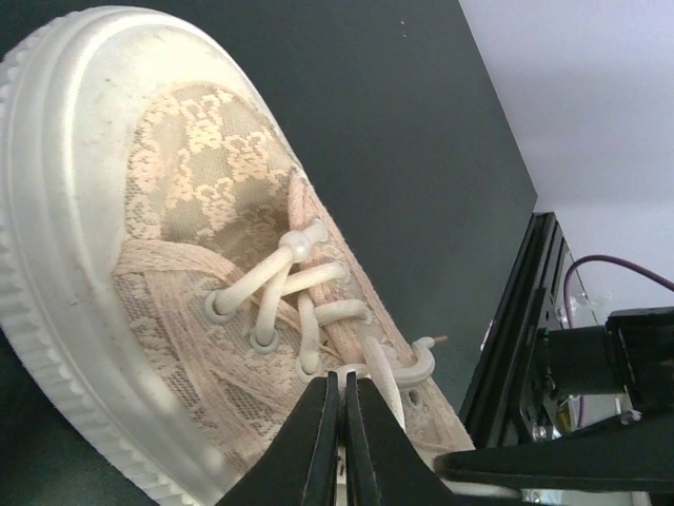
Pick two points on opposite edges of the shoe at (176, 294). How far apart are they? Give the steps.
Physical span ≈ 9.5 cm
Opposite edges: (43, 390), (316, 195)
Span in pixels = sqrt((316 - 43)^2 + (390 - 195)^2) = 335 px
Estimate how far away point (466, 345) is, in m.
0.314
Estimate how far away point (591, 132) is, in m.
0.563
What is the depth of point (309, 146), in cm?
22.7
